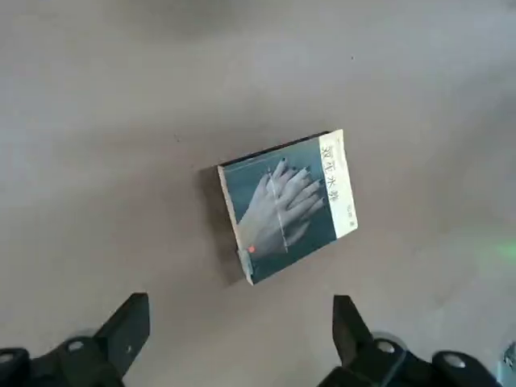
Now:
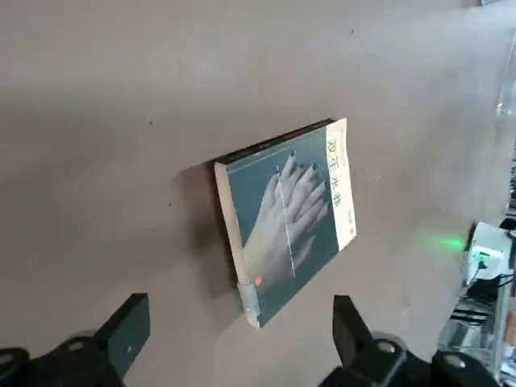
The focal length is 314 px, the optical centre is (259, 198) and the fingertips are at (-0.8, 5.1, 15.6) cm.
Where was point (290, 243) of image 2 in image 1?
[282, 225]
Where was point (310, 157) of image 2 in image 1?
[303, 161]
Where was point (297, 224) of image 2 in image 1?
[289, 212]
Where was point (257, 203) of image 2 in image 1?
[249, 194]
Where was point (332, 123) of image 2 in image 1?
[326, 134]
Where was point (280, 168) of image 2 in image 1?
[271, 169]
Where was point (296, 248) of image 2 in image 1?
[288, 230]
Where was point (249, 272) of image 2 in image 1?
[243, 242]
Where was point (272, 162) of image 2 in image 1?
[265, 165]
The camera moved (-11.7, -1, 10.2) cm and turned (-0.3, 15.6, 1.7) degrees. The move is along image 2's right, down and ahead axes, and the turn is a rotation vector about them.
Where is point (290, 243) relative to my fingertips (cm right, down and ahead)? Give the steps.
Match in image 1: (282, 225)
Lens distortion: small
With the camera's turn undone = (282, 225) rotated by (0.3, -15.6, -1.7) degrees = (196, 224)
Shift in x = 196 - 290 = -94 px
Pixels from centre = 196 - 259 = -63 px
Depth = (focal length × move right - pixels from centre × move ahead) / shift = (314 × (-11.7) - (-63) × 10.2) / (-94) = (-3673.8 - (-642.6)) / (-94) = -3031.2 / (-94) = 32.2 cm
Right of the camera = (x - centre x) × depth / focal length = (290 - 259) × 32.2 / 314 = 3.2 cm
Down from the camera = (y - centre y) × depth / focal length = (243 - 198) × 32.2 / 314 = 4.6 cm
From the fingertips = (right, down, depth) - fingertips = (3.2, 4.6, 32.2) - (-0.8, 5.1, 15.6) = (4.0, -0.5, 16.6) cm
Would the fingertips close on that exact spot? no
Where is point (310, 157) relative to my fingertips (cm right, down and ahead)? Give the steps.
Match in image 1: (303, 161)
Lens distortion: small
With the camera's turn undone = (303, 161) rotated by (0.3, -15.6, -1.7) degrees = (216, 159)
Shift in x = 216 - 310 = -94 px
Pixels from centre = 216 - 259 = -43 px
Depth = (focal length × move right - pixels from centre × move ahead) / shift = (314 × (-11.7) - (-43) × 10.2) / (-94) = (-3673.8 - (-438.6)) / (-94) = -3235.2 / (-94) = 34.4 cm
Right of the camera = (x - centre x) × depth / focal length = (310 - 259) × 34.4 / 314 = 5.6 cm
Down from the camera = (y - centre y) × depth / focal length = (157 - 198) × 34.4 / 314 = -4.5 cm
From the fingertips = (right, down, depth) - fingertips = (5.6, -4.5, 34.4) - (-0.8, 5.1, 15.6) = (6.4, -9.6, 18.8) cm
Would the fingertips close on that exact spot? no
